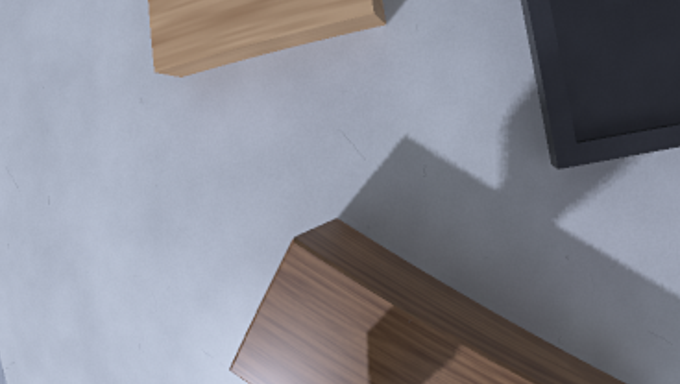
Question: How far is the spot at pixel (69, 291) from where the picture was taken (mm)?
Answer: Around 241 mm

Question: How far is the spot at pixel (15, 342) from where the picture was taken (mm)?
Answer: Around 256 mm

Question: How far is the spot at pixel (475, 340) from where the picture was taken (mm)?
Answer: Around 155 mm

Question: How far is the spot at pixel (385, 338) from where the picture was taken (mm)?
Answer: Around 156 mm

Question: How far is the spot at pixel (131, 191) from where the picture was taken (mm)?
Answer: Around 226 mm

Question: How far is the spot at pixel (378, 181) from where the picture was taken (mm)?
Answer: Around 197 mm

